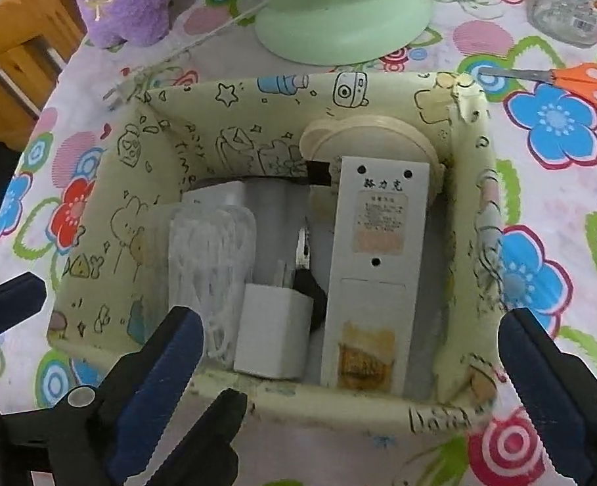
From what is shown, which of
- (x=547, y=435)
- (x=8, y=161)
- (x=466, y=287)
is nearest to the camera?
(x=547, y=435)

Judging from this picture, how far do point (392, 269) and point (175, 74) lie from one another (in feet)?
0.979

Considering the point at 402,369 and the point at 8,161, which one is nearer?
the point at 402,369

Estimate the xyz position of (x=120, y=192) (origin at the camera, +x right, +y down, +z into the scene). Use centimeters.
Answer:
(-9.9, -2.6, 20.7)

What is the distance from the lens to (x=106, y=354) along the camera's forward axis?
16.1 cm

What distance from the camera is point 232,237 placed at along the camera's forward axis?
8.28 inches

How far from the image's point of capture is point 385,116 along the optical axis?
0.194m

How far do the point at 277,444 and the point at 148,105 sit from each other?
0.696 ft

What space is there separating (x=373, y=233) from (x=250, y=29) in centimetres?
28.5

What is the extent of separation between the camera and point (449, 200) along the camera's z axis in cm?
20.3

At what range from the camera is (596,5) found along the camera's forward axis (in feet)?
0.736

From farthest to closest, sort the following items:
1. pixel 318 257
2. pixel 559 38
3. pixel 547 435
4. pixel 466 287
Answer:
1. pixel 559 38
2. pixel 318 257
3. pixel 466 287
4. pixel 547 435

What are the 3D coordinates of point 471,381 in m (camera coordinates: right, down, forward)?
(0.059, 0.050, 0.127)

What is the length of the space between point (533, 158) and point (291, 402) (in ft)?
0.768

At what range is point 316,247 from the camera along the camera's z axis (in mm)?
254

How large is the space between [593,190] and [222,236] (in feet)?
0.816

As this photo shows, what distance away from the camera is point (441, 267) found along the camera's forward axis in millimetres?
229

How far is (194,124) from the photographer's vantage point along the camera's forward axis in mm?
223

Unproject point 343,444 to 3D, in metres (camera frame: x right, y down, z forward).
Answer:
(0.022, 0.116, 0.212)

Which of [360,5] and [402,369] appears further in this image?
[360,5]

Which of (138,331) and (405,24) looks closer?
(138,331)

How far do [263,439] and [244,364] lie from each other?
62 mm

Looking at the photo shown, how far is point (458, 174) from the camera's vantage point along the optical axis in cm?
18.6
